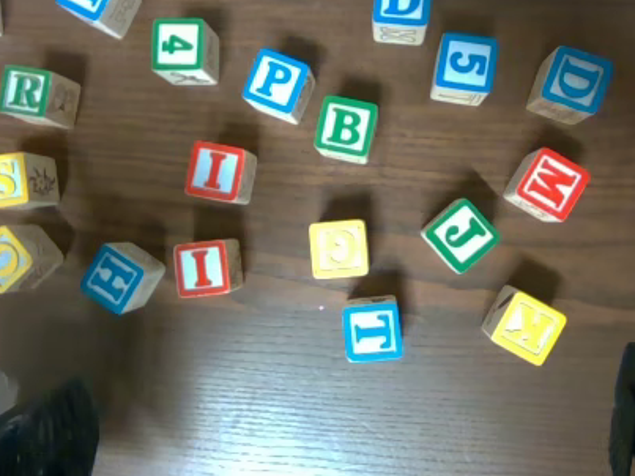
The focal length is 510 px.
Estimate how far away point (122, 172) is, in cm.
32.1
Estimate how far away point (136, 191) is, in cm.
32.0
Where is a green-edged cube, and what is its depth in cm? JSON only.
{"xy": [459, 234], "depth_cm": 27.3}
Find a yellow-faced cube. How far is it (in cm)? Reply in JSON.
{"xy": [339, 257], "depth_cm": 27.9}
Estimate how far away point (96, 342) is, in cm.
32.0
